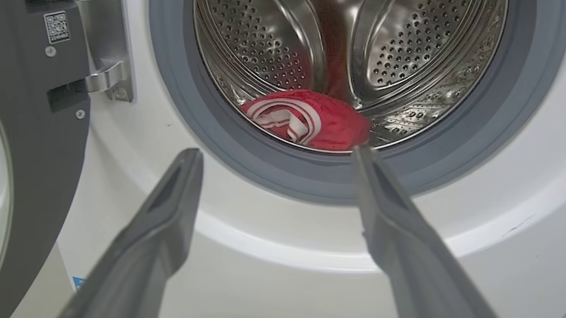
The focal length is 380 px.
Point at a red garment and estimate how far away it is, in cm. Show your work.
Position in the image: (313, 120)
Endpoints: (298, 143), (314, 91)
Apparent size = √((314 - 298)² + (143 - 91)²) = 54 px
Real size ≈ 6.8 cm
Distance from the camera = focal length · real size / apparent size = 380 · 6.8 / 54 = 47.9 cm
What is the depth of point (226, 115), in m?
0.405
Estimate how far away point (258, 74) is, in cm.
74.3
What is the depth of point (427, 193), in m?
0.383
